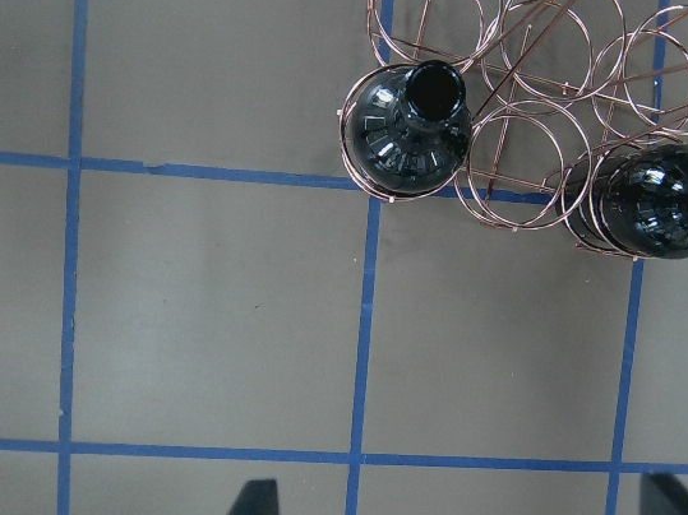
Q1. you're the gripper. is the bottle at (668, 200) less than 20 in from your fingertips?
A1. Yep

